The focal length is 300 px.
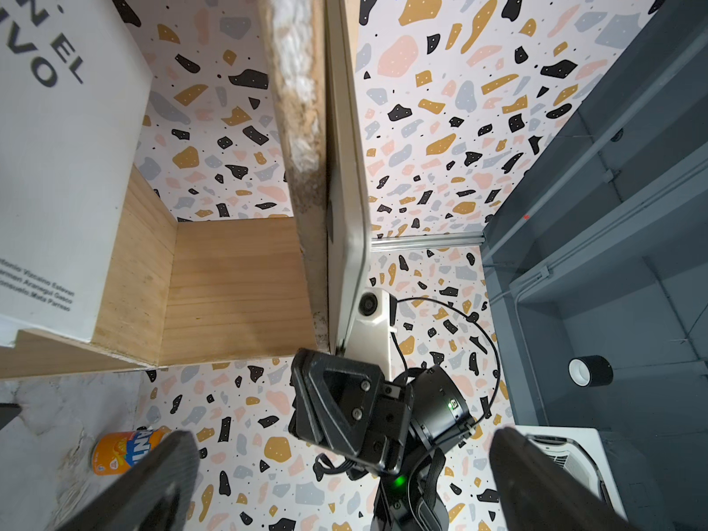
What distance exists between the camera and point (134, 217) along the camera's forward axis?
33.2cm

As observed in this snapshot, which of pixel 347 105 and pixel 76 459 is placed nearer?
pixel 347 105

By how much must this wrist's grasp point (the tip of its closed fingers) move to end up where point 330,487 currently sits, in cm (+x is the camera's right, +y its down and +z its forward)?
(-5.2, 43.3, 58.5)

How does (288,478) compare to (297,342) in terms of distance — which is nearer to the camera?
(297,342)

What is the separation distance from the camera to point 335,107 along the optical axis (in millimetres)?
91

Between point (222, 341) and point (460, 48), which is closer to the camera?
point (222, 341)

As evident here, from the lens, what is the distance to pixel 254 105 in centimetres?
48.4

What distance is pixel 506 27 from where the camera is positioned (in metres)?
0.433

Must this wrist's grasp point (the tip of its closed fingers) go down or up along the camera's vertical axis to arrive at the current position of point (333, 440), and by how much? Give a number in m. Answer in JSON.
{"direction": "down", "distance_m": 0.053}

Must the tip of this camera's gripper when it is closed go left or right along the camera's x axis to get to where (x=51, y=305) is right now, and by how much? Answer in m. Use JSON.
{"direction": "left", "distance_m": 0.150}

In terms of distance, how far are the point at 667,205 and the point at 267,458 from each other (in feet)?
7.199

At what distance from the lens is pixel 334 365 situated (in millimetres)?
198

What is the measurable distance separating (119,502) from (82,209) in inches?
6.82

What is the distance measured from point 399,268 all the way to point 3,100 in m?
0.823

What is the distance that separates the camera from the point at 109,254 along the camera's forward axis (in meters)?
0.188

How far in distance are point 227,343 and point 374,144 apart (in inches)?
16.70

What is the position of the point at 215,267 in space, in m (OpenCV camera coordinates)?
(-0.192, 0.003, 0.409)

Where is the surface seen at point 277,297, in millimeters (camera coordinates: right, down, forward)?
(-104, 41, 398)

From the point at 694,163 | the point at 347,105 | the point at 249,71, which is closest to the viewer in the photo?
the point at 347,105

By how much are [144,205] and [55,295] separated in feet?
0.792

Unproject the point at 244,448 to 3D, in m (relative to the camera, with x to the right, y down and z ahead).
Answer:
(-0.259, 0.405, 0.685)

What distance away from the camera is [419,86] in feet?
1.612

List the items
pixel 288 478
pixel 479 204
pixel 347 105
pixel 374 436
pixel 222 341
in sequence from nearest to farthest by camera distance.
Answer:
pixel 347 105, pixel 374 436, pixel 222 341, pixel 288 478, pixel 479 204

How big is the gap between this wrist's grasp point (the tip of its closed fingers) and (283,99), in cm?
9.8

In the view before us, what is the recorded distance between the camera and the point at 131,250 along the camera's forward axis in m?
0.323

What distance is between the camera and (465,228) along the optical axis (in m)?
0.889
